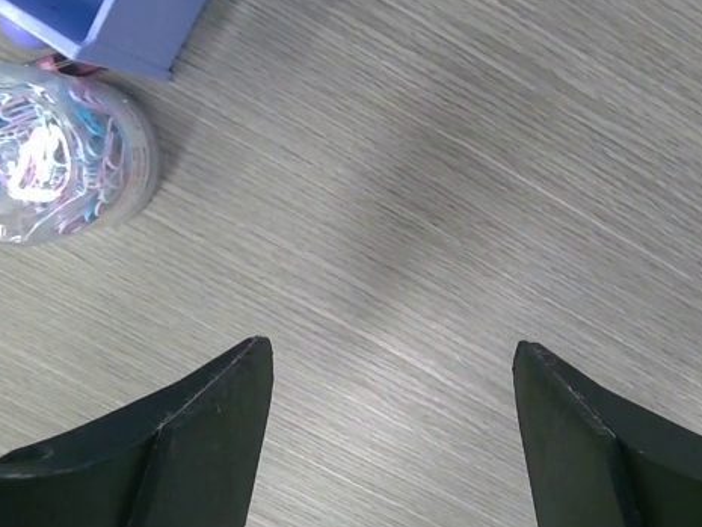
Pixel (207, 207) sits 25 centimeters from the camera.
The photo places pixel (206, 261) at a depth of 26 centimeters.
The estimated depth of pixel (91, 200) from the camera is 21 centimeters.
